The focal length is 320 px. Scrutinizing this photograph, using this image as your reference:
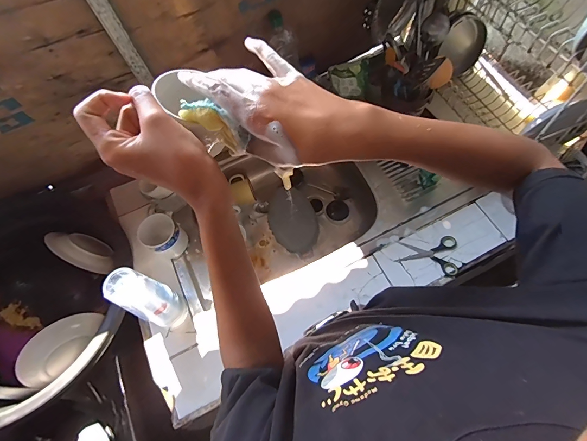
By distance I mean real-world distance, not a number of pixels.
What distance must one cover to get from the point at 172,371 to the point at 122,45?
25.93 inches

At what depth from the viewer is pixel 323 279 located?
75.4 cm

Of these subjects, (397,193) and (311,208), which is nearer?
(397,193)

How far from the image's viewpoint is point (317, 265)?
0.782m

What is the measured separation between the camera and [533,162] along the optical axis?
0.342 metres

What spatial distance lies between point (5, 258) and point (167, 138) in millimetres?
835

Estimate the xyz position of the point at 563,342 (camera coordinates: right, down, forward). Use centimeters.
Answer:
(18.5, 8.3, 22.1)

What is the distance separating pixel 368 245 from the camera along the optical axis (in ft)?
2.568

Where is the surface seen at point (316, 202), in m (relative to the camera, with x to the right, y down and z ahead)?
(0.068, -0.053, 0.969)

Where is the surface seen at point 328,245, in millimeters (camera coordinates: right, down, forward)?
(96, 69, 887)

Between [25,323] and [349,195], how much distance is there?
0.857 meters

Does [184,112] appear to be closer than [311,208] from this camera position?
Yes

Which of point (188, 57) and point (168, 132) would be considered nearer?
point (168, 132)

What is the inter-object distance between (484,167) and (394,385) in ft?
0.824

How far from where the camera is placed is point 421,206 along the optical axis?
0.825 m

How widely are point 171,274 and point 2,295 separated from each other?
35.2 cm

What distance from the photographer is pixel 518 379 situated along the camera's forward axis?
20.4cm

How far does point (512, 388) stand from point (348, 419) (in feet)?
0.338

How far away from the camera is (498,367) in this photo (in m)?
0.218

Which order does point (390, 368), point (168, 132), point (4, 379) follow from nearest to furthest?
point (390, 368)
point (168, 132)
point (4, 379)

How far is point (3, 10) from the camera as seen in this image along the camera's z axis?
50.6 centimetres

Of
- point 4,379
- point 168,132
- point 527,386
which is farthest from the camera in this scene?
point 4,379

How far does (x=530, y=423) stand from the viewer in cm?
17.1
